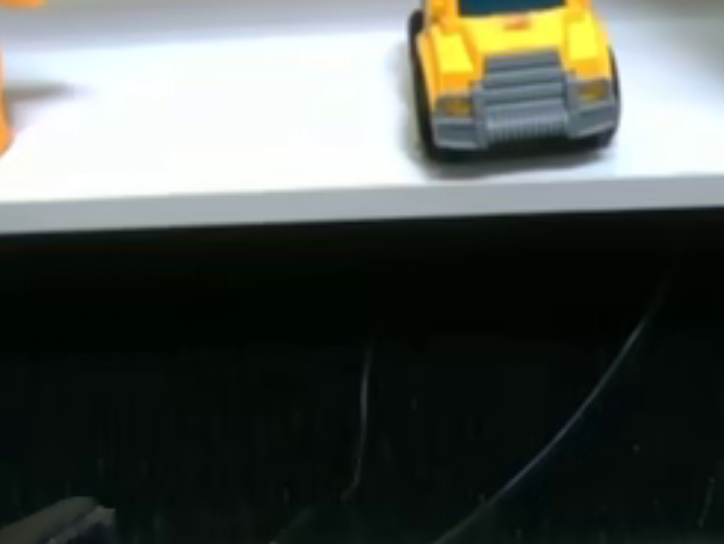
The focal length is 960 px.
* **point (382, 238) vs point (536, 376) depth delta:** 10.7 cm
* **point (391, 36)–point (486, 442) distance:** 18.1 cm
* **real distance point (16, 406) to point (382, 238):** 17.4 cm
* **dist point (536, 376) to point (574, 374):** 1.5 cm
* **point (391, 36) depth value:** 41.5 cm
